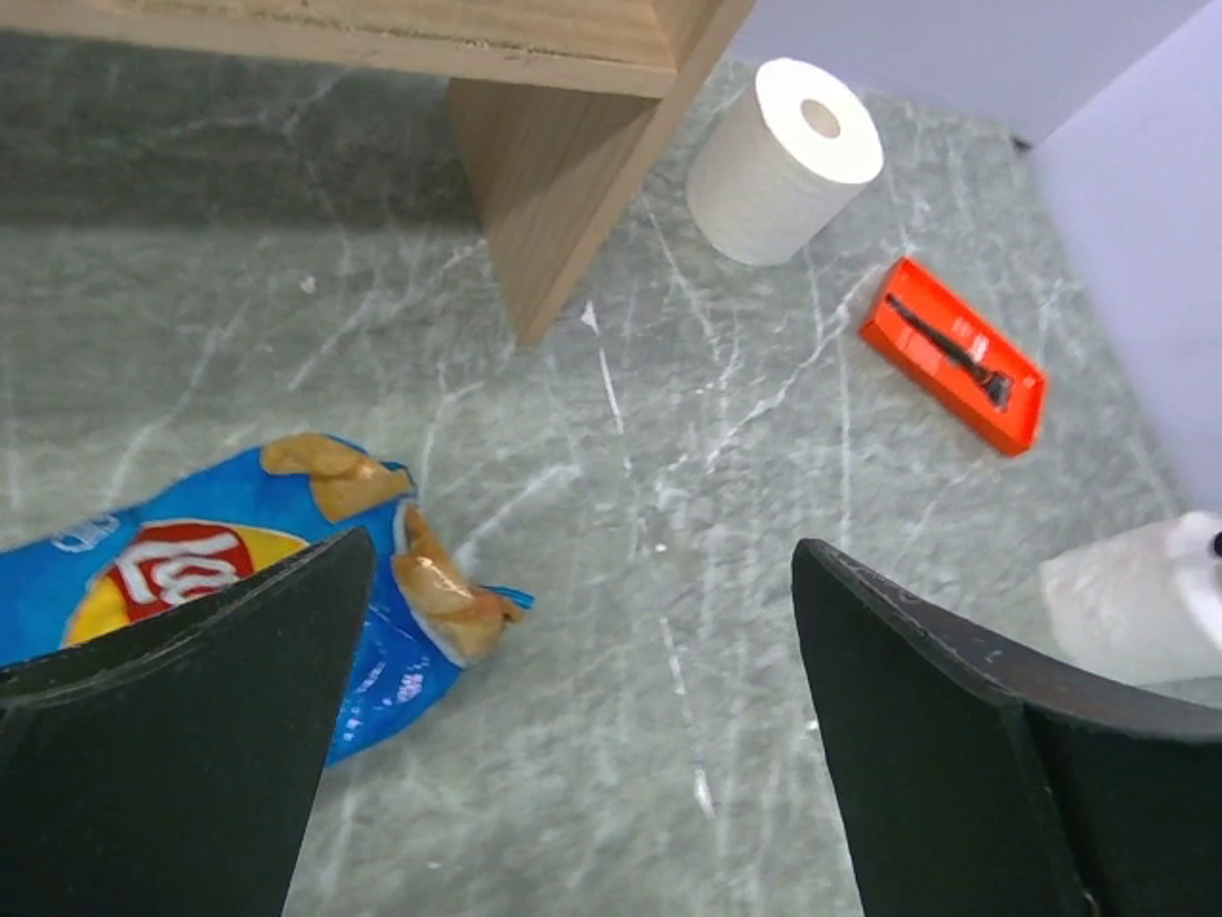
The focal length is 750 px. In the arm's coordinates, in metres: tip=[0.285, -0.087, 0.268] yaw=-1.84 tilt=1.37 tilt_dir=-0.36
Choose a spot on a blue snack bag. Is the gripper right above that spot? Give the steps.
Blue snack bag: pixel (235, 516)
Where the gripper would land: (419, 685)
Gap right in the picture: about -0.080 m
Gap up in the picture: about 0.071 m
Picture right, in the arm's axes = (cos(yaw), sin(yaw)) = (cos(-1.84), sin(-1.84)) = (-0.266, -0.964)
Picture up, in the arm's axes = (-sin(yaw), cos(yaw)) = (0.964, -0.266)
Move = gap right * picture right + gap up * picture up = -0.080 * (-0.266, -0.964) + 0.071 * (0.964, -0.266) = (0.090, 0.058) m
Target = tip + move = (0.285, -0.087) + (0.090, 0.058) = (0.375, -0.029) m
Length of the move = sqrt(0.090^2 + 0.058^2) = 0.107 m
Lined up (within 0.02 m)? 0.107 >= 0.02, so no
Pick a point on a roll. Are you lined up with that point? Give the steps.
Roll: pixel (791, 151)
Where the gripper would land: (419, 685)
Gap right in the picture: about 0.198 m
Gap up in the picture: about 0.361 m
Picture right, in the arm's axes = (cos(yaw), sin(yaw)) = (cos(-1.84), sin(-1.84)) = (-0.266, -0.964)
Picture up, in the arm's axes = (-sin(yaw), cos(yaw)) = (0.964, -0.266)
Move = gap right * picture right + gap up * picture up = 0.198 * (-0.266, -0.964) + 0.361 * (0.964, -0.266) = (0.295, -0.287) m
Target = tip + move = (0.285, -0.087) + (0.295, -0.287) = (0.580, -0.374) m
Length of the move = sqrt(0.295^2 + (-0.287)^2) = 0.412 m
Lined up (within 0.02 m)? 0.412 >= 0.02, so no
